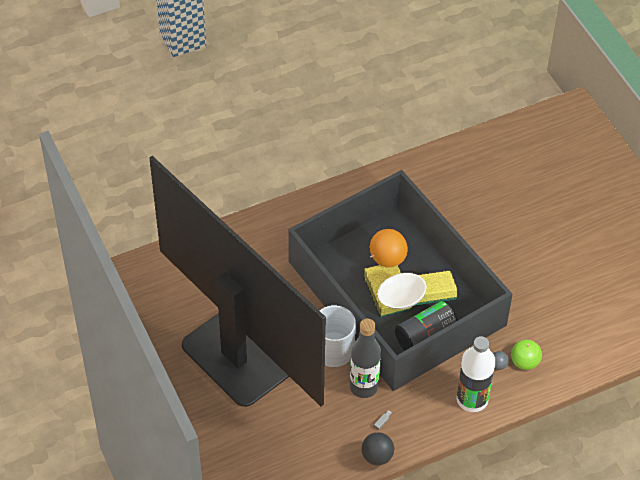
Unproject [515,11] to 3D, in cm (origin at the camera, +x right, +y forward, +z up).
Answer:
(61.7, 522.4, 72.2)

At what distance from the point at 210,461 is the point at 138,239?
4.682ft

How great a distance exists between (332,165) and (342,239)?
117.8cm

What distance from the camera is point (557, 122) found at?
3902 millimetres

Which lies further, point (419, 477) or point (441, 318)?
point (419, 477)

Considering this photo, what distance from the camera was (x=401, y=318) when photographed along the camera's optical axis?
11.692 feet

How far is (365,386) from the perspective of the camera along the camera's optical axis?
11.188ft

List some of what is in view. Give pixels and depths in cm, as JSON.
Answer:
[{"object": "bowl", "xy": [402, 290], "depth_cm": 351.7}, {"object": "mug", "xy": [338, 335], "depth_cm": 353.5}]

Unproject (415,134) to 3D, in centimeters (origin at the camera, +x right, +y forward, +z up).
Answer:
(28.4, 491.9, 31.4)

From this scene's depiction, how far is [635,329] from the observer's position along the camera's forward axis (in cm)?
355.7

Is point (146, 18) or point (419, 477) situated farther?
point (146, 18)

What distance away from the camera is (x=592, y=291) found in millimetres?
3615

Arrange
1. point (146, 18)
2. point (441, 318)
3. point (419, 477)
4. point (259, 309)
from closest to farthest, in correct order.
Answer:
point (259, 309) → point (441, 318) → point (419, 477) → point (146, 18)

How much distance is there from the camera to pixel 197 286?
3.47 metres

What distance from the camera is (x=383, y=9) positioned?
17.138 ft

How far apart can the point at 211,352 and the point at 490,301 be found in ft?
1.99

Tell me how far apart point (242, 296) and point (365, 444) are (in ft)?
1.27

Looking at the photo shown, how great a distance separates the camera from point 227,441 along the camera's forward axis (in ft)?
11.10
